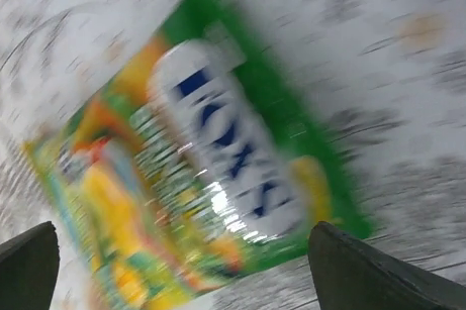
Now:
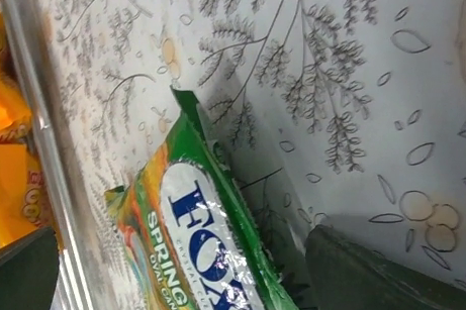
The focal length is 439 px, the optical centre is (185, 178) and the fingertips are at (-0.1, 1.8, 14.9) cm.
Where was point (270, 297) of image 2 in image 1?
[286, 142]
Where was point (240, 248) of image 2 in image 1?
[254, 106]
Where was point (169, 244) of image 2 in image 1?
[172, 128]
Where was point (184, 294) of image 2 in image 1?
[189, 175]
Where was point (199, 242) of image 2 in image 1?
[207, 116]
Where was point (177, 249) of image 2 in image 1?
[181, 130]
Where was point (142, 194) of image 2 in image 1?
[119, 99]
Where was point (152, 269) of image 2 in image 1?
[137, 170]
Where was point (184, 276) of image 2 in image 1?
[194, 152]
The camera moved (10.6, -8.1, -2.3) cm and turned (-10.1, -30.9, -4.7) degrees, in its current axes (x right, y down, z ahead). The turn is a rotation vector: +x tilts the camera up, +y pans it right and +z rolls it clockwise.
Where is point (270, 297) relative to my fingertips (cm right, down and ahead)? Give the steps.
Match in image 1: (286, 142)
Lens distortion: small
With the camera's turn undone = (286, 142) rotated by (10.1, 30.9, 4.7) degrees = (627, 56)
Disparity in x = 627 - 270 = 357 px
Pixels from centre = 627 - 185 = 442 px
Depth = (focal length · move right - pixels from centre · move ahead) / disparity = (439 · 10.6 - 442 · (-2.3)) / 357 = (4653.4 - (-1016.6)) / 357 = 5670 / 357 = 15.9 cm
Right of the camera = (x - centre x) · depth / focal length = (270 - 185) · 15.9 / 439 = 3.1 cm
Down from the camera = (y - centre y) · depth / focal length = (297 - 178) · 15.9 / 439 = 4.3 cm
From the fingertips = (right, down, depth) - fingertips = (3.1, 4.3, 15.9) - (-0.1, 1.8, 14.9) = (3.2, 2.5, 1.0) cm
Between the fingers? no
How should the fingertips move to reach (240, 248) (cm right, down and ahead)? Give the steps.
Match in image 1: (254, 106)
Lens distortion: small
With the camera's turn undone = (254, 106) rotated by (10.1, 30.9, 4.7) degrees = (578, 6)
Disparity in x = 578 - 240 = 338 px
Pixels from centre = 578 - 185 = 393 px
Depth = (focal length · move right - pixels from centre · move ahead) / disparity = (439 · 10.6 - 393 · (-2.3)) / 338 = (4653.4 - (-903.9)) / 338 = 5557.3 / 338 = 16.4 cm
Right of the camera = (x - centre x) · depth / focal length = (240 - 185) · 16.4 / 439 = 2.1 cm
Down from the camera = (y - centre y) · depth / focal length = (248 - 178) · 16.4 / 439 = 2.6 cm
From the fingertips = (right, down, depth) - fingertips = (2.1, 2.6, 16.4) - (-0.1, 1.8, 14.9) = (2.2, 0.8, 1.5) cm
Between the fingers? maybe
